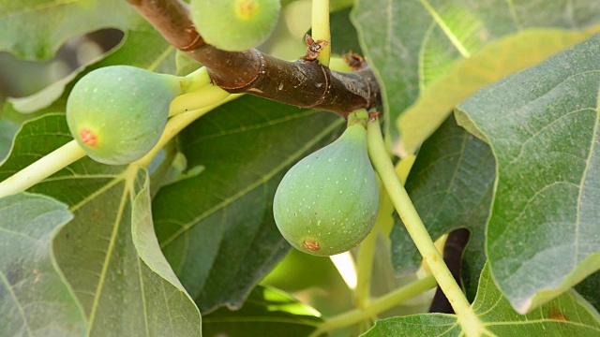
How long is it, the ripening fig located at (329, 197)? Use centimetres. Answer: About 5.2 centimetres.
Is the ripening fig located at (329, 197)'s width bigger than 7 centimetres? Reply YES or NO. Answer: NO.
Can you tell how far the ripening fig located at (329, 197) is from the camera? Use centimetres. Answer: About 43.3 centimetres.
